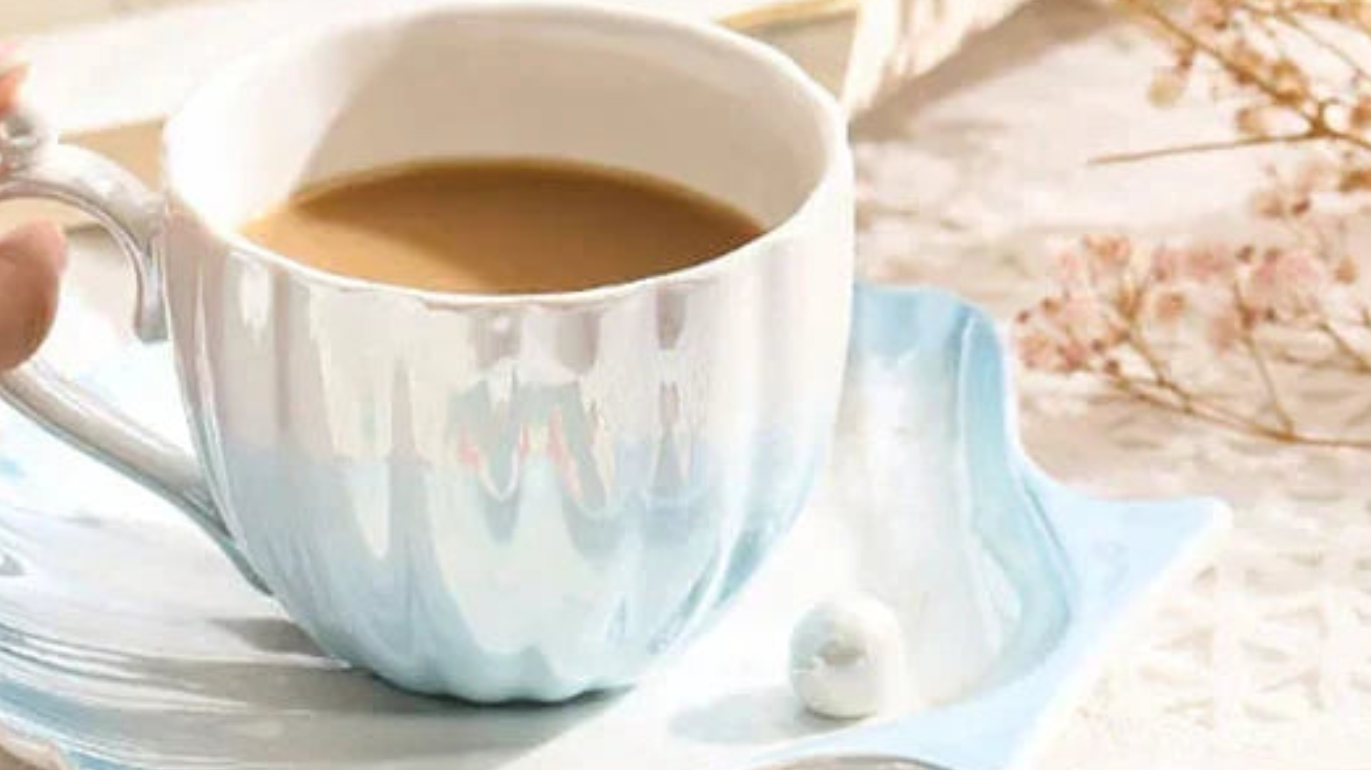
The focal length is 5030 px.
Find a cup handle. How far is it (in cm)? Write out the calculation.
Position in the image: (148, 324)
Edges: (6, 114), (258, 587)
Span in pixels = √((258 − 6)² + (587 − 114)²) = 536 px
Physical span ≈ 7.0 cm
Distance from the camera = focal length × physical span ÷ span in pixels = 5030 × 7.0 ÷ 536 = 65.7 cm
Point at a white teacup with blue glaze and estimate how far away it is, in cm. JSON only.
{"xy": [479, 400], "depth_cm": 61.3}
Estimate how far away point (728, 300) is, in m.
0.617
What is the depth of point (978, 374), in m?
0.707
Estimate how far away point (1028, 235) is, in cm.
79.5
